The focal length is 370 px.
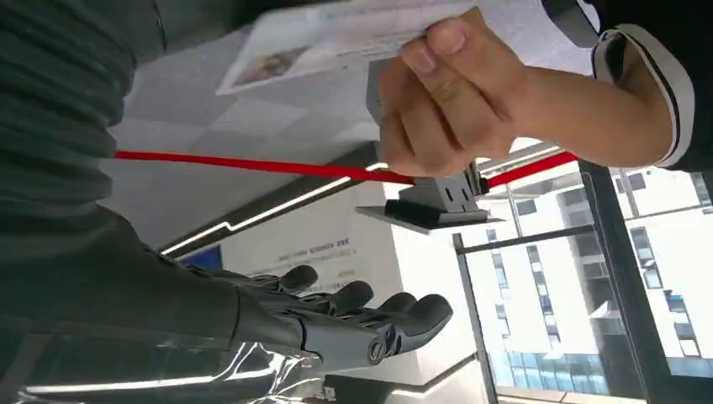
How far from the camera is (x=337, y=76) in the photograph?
218.9 cm

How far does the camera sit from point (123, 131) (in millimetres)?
2328

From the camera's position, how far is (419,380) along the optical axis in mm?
3006

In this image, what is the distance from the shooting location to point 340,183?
12.589ft
